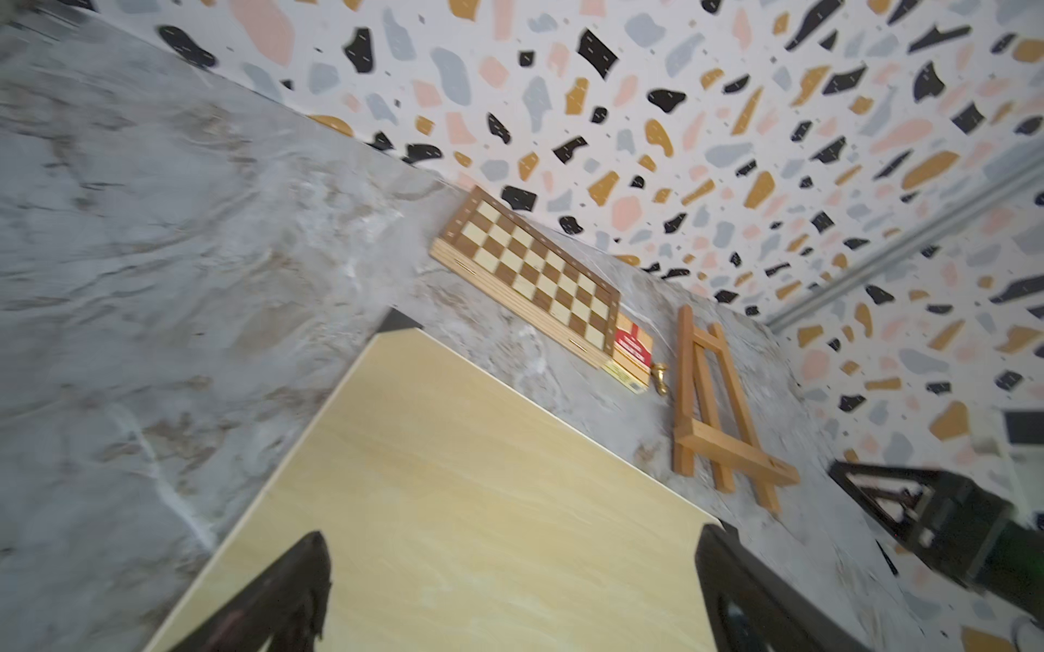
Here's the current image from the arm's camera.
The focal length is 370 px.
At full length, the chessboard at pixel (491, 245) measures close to 234 mm.
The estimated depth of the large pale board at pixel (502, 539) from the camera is 294 mm.
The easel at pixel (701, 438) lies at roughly 417 mm from the camera.
